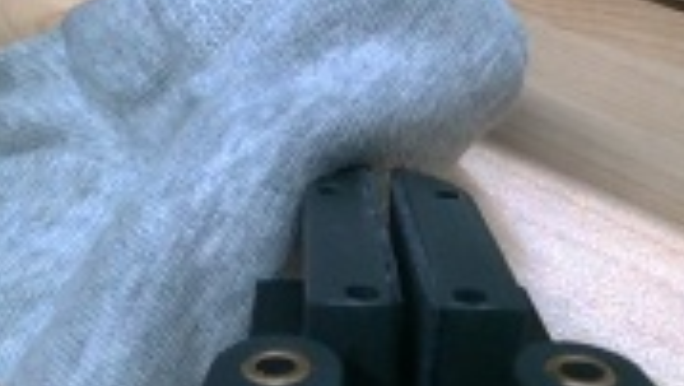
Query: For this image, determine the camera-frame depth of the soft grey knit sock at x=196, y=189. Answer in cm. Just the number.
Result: 9.0
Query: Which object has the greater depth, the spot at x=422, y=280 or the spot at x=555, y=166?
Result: spot at x=555, y=166
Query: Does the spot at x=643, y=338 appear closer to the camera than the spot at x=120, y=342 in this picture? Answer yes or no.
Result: no
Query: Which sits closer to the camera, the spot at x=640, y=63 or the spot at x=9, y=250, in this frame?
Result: spot at x=9, y=250
